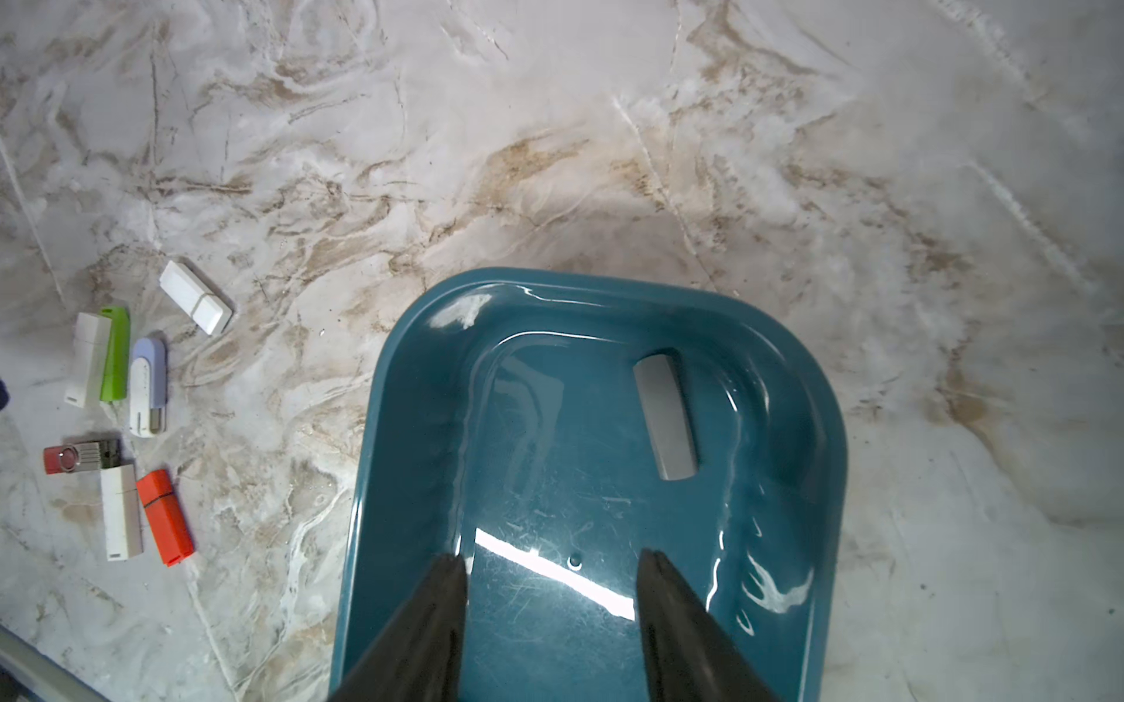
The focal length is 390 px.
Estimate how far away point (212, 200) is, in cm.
25.2
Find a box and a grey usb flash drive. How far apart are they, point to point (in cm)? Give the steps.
Box: at (548, 456), depth ≈ 19.9 cm
Grey usb flash drive: at (665, 416), depth ≈ 18.3 cm
Offset across the image ≈ 5.9 cm
Depth offset = 19.9 − 18.3 = 1.6 cm
Total distance = √(offset across the image² + depth offset²) = √(5.9² + 1.6²) = 6.1 cm
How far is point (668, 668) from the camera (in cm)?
7.4
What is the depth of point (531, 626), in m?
0.20
